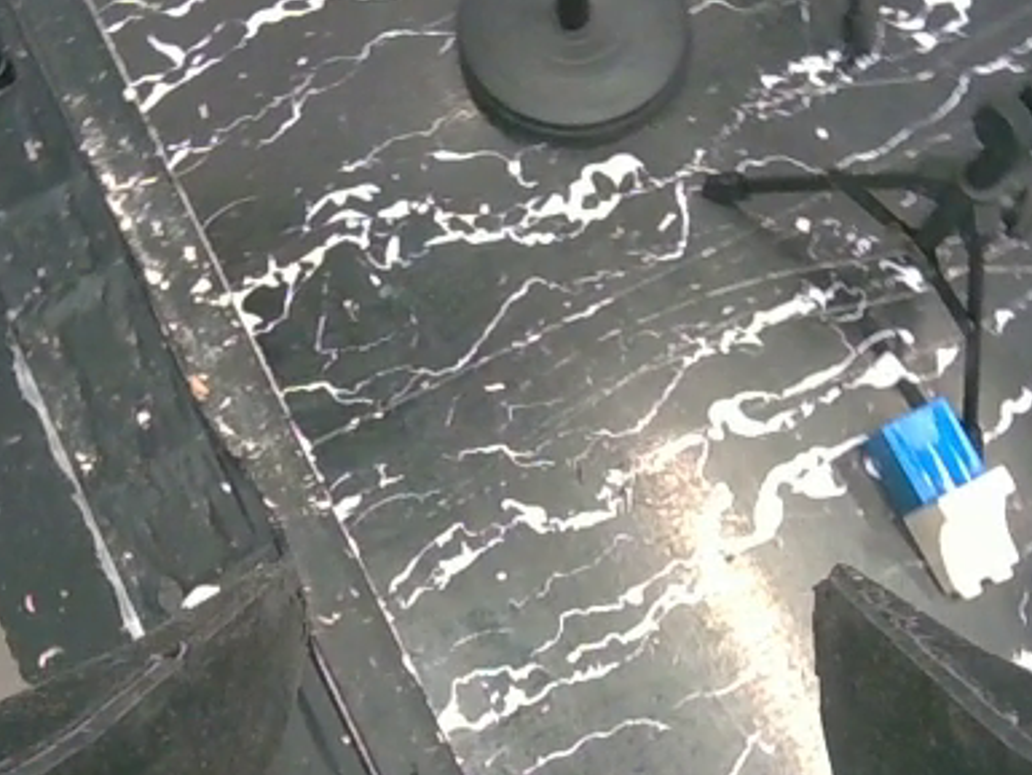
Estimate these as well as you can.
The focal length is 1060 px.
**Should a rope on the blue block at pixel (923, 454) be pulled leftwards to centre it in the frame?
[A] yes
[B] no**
[A]

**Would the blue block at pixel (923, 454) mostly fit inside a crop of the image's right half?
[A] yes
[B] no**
[A]

